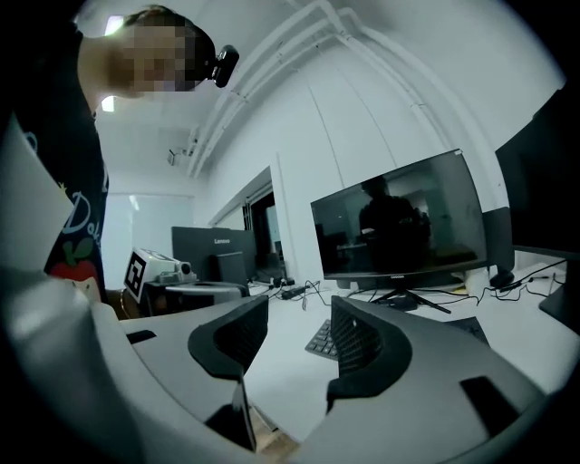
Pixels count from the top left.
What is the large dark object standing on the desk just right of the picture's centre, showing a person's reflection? a monitor
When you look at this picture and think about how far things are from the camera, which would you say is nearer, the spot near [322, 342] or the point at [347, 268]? Between the spot near [322, 342] and the point at [347, 268], the lens is nearest to the spot near [322, 342].
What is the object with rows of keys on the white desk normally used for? typing
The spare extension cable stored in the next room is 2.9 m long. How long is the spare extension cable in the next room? 2.9 m
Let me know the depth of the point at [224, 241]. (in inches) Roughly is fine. Measured from the camera, the point at [224, 241] is 28 in away.
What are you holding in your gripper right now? nothing
